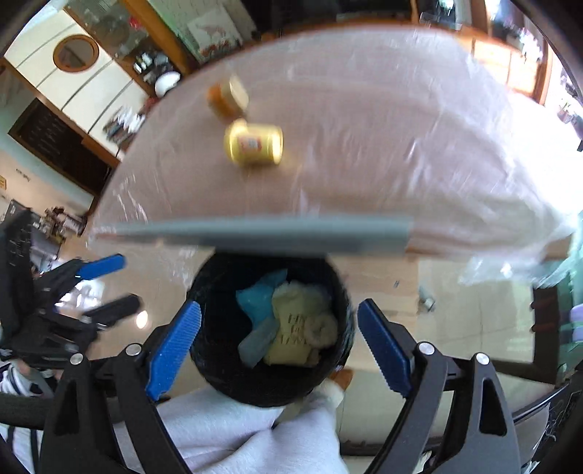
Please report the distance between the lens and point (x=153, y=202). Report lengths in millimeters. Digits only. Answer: 232
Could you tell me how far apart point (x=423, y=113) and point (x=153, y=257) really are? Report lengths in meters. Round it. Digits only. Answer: 0.56
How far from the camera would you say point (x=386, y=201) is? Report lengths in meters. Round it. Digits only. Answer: 0.13
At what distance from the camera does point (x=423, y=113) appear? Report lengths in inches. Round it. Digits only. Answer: 6
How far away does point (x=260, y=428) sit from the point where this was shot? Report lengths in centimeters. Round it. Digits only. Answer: 30
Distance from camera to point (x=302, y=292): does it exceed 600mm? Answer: no
